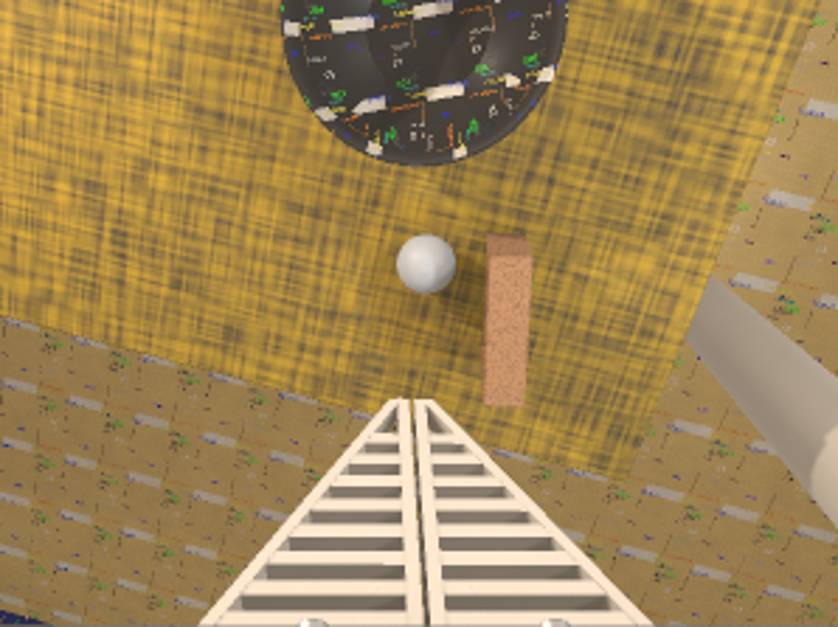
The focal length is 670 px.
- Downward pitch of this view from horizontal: 70°
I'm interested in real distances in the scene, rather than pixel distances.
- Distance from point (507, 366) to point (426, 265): 0.082 m
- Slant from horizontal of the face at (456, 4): 0°
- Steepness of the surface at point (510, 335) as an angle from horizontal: 0°
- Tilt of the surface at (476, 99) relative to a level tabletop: 43°
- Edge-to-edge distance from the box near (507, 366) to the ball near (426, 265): 0.021 m
